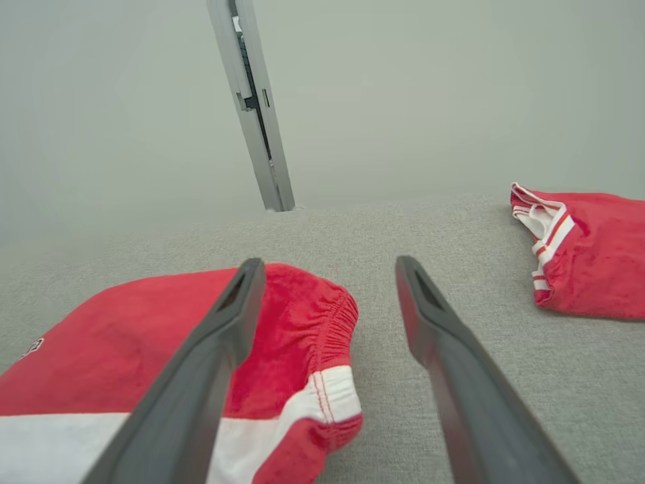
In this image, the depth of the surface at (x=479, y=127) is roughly 66.0 centimetres.
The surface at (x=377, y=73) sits 62.7 centimetres from the camera.
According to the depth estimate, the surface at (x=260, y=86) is 66.2 centimetres from the camera.
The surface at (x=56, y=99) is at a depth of 71.2 centimetres.
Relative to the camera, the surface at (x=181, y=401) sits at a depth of 6.2 centimetres.
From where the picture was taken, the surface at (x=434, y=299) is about 9.2 centimetres away.
